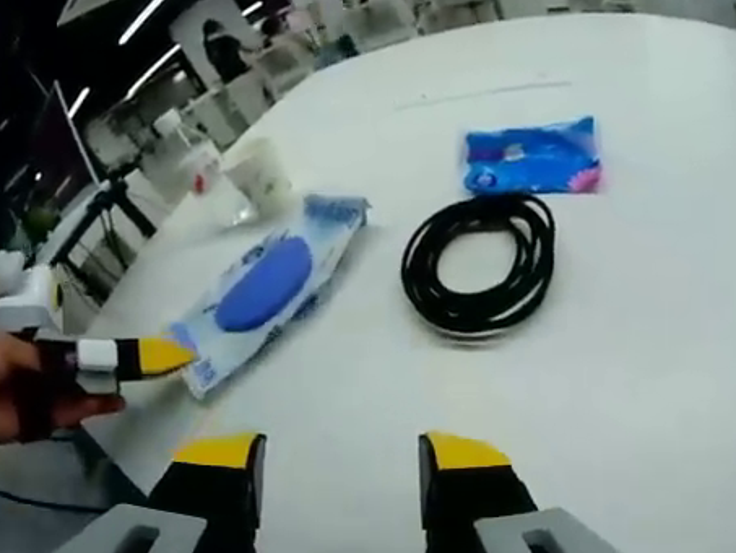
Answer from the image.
Query: Going by depth from the camera, is point (307, 469) the nearer one relative to point (210, 21)? Yes or no?
Result: yes
Query: the depth at point (160, 70)? Tell me briefly.
Result: About 370.0 centimeters from the camera.
Query: Camera-to-point (392, 98) range? Tell me briefly.
Result: Maybe 53.8 centimeters.
Query: For my depth test, please say which of point (330, 192) and point (580, 306) is the farther object. Answer in a sentence.
Result: Point (330, 192) is deeper.
Query: what depth is point (304, 43) at
Answer in a sentence.
Result: That's 252.9 centimeters.
